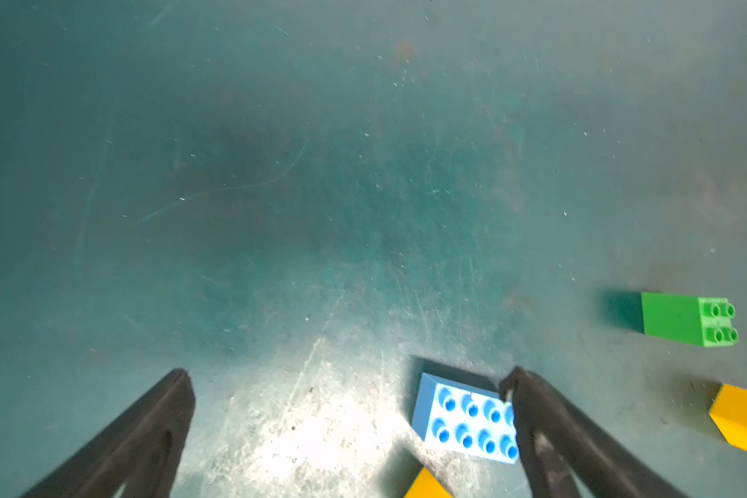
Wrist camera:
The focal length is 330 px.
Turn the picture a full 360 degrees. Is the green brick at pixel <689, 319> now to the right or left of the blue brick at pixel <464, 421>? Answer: Right.
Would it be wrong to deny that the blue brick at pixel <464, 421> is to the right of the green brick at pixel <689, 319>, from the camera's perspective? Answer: No.
